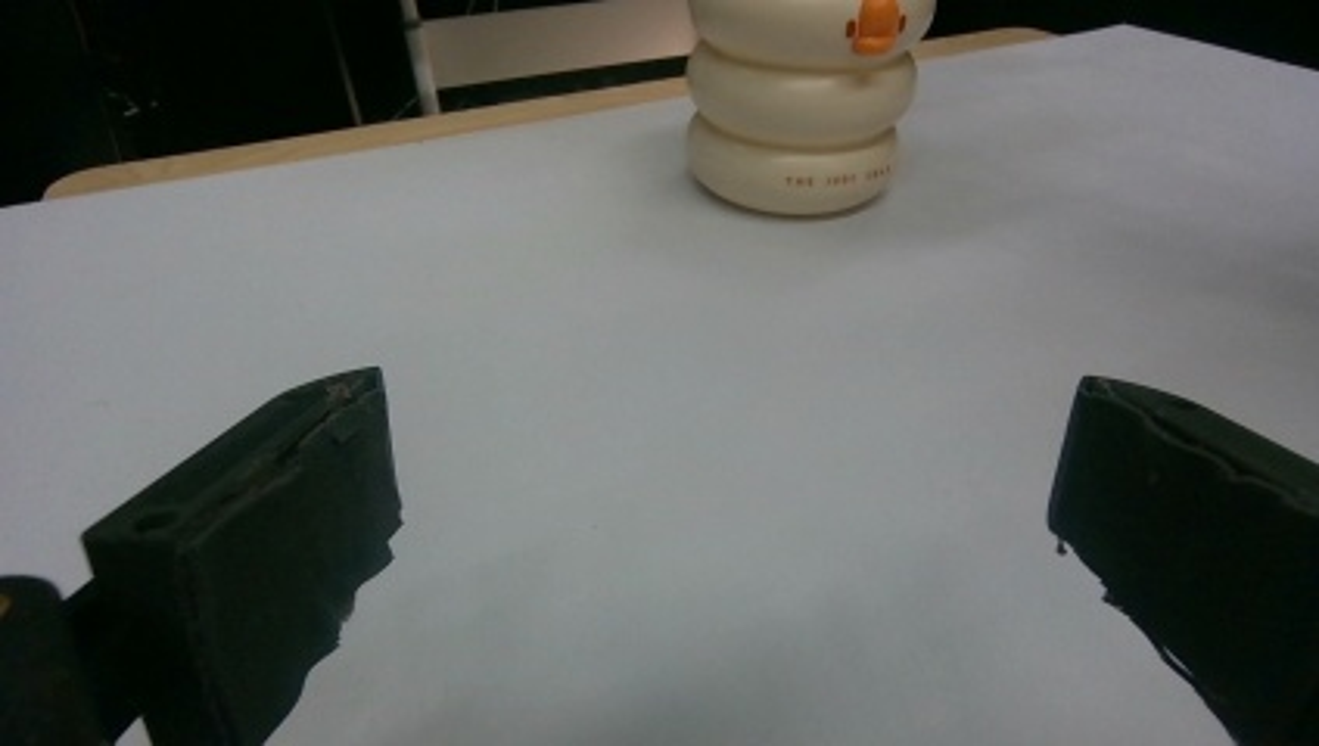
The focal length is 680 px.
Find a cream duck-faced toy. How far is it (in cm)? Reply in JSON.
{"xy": [797, 69], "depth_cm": 26.9}
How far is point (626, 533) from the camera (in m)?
0.180
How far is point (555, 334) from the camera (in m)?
0.246
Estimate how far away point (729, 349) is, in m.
0.240
